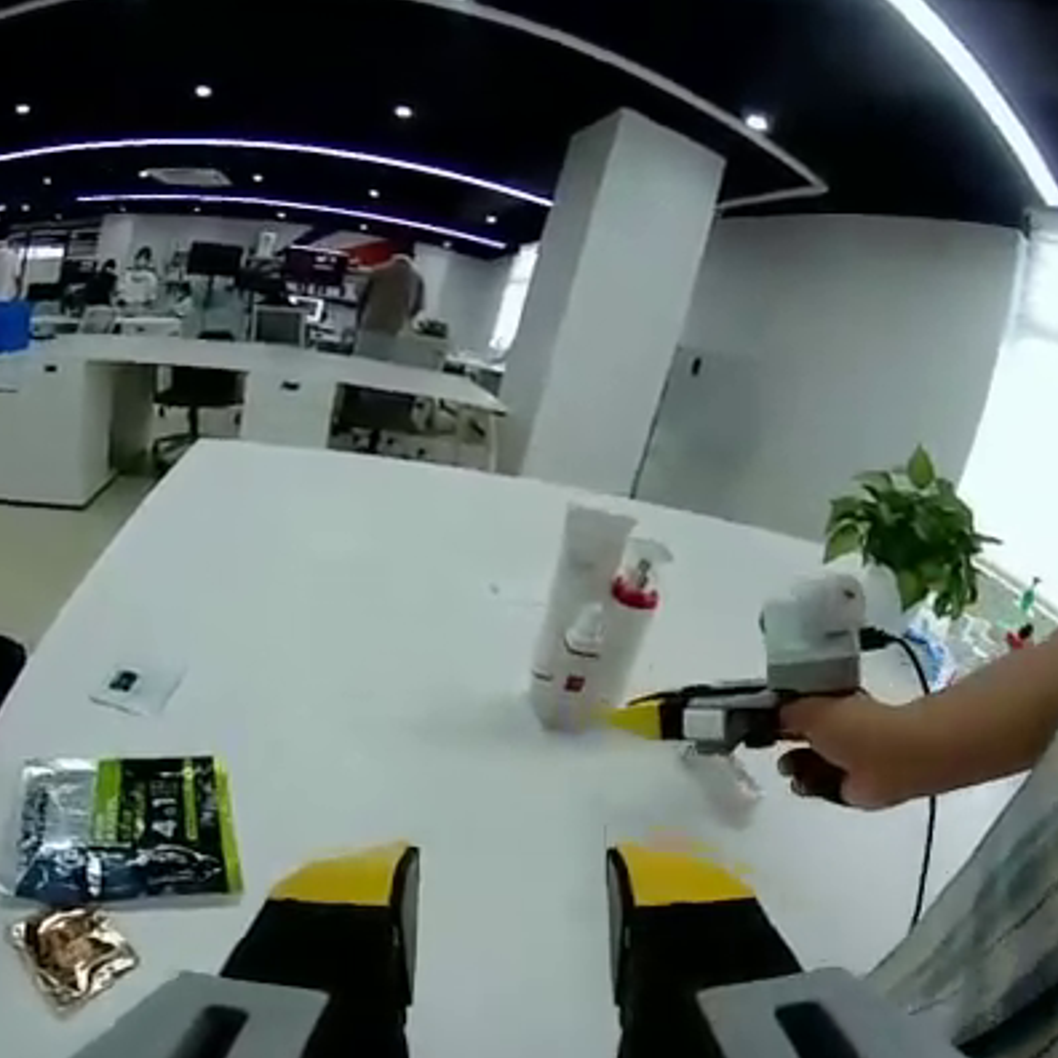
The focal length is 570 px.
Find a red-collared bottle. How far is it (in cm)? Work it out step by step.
Location: (629, 613)
Endpoints: (601, 706), (651, 540)
Apparent size = √((651 - 601)² + (706 - 540)²) = 173 px
Physical size ≈ 14.7 cm
Distance = focal length × physical size / apparent size = 570 × 14.7 / 173 = 48.4 cm
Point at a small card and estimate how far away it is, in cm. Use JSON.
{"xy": [134, 687], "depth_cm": 37.6}
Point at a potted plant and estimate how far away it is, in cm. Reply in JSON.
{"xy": [915, 527], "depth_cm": 85.1}
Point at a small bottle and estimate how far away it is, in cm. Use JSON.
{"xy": [557, 690], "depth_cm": 46.4}
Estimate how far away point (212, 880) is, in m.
0.258
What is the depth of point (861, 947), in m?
0.298
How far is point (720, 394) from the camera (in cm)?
326.9
